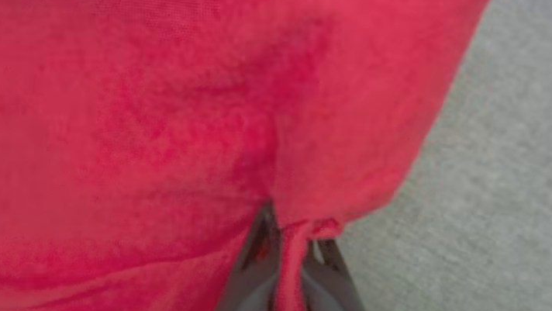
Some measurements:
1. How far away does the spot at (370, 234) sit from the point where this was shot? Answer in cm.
12.0 centimeters
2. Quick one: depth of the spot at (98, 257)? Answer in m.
0.122 meters
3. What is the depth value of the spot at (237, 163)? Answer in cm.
11.8 centimeters
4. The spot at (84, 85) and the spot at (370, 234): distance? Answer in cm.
10.6 centimeters
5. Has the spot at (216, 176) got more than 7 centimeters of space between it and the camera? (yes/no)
yes
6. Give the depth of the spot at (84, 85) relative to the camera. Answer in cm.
13.0 centimeters
